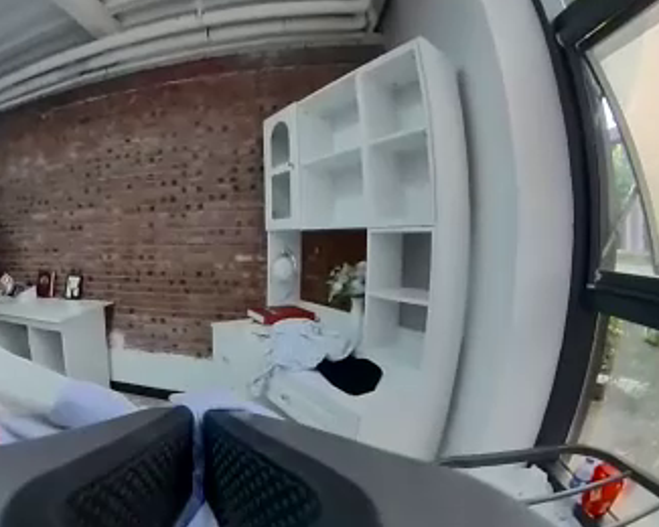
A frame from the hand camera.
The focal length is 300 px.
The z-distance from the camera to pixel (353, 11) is 59.5 in.
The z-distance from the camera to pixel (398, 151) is 50.3 in.
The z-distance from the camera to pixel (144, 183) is 71.3 in.
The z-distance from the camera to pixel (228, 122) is 73.3 in.
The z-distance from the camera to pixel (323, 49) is 75.1 in.
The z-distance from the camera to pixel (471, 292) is 48.4 in.
